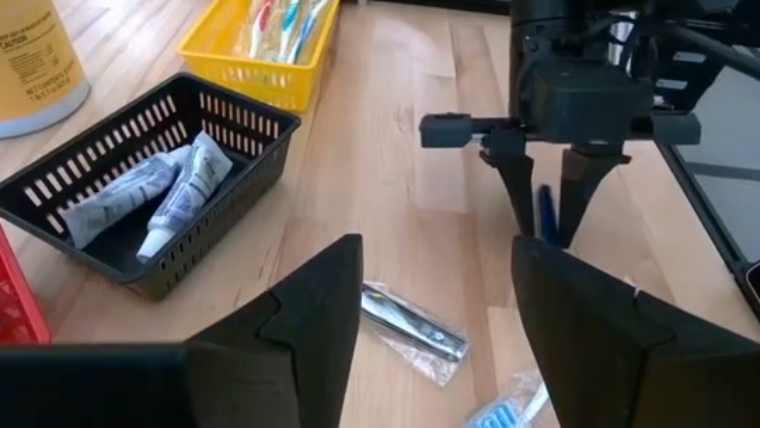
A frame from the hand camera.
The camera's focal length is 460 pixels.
Query: To be horizontally centred in the wrist-camera photo, does the tube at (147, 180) need to move right or left?
(A) left
(B) right
Result: (B)
Query: Select down or up: on screen, which way is the black basket at (188, 105) from the tube?
(A) up
(B) down
Result: (A)
Query: From what you can see, is the tube narrow enough to fit between fingers opened to 2 inches?
(A) Yes
(B) No
Result: (A)
